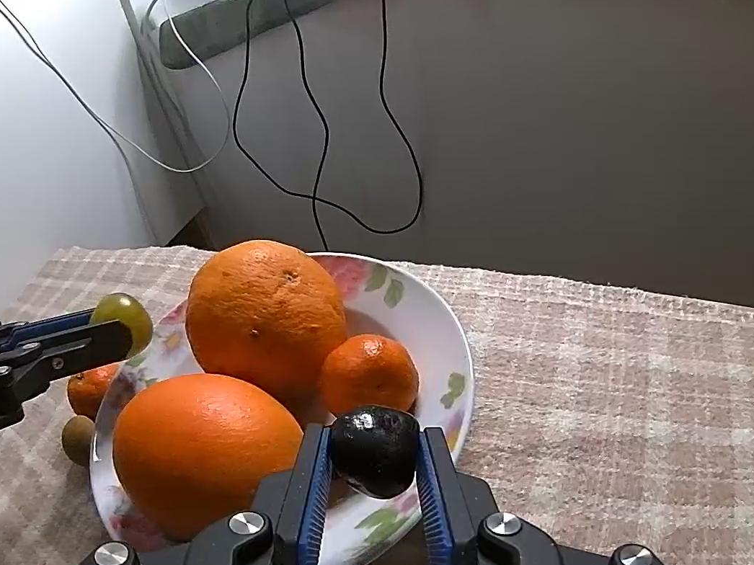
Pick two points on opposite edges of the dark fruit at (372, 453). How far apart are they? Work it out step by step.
True size ≈ 2.5 cm
Endpoints: (368, 496), (378, 406)
Apparent size = √((378 − 368)² + (496 − 406)²) = 91 px
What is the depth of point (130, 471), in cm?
13.5
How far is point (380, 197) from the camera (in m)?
0.569
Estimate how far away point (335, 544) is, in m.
0.136
